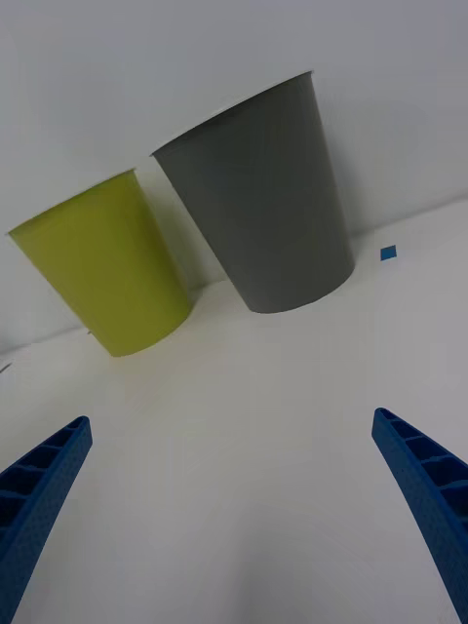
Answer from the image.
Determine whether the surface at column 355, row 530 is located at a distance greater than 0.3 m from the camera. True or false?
False
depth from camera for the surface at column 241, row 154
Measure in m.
About 0.379 m from the camera.
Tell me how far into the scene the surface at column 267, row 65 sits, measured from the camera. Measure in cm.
Close to 49.6 cm.
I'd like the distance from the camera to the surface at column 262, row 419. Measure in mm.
It's roughly 319 mm from the lens.
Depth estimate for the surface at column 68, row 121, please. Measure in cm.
About 59.7 cm from the camera.
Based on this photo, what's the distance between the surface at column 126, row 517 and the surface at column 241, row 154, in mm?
Roughly 339 mm in a straight line.
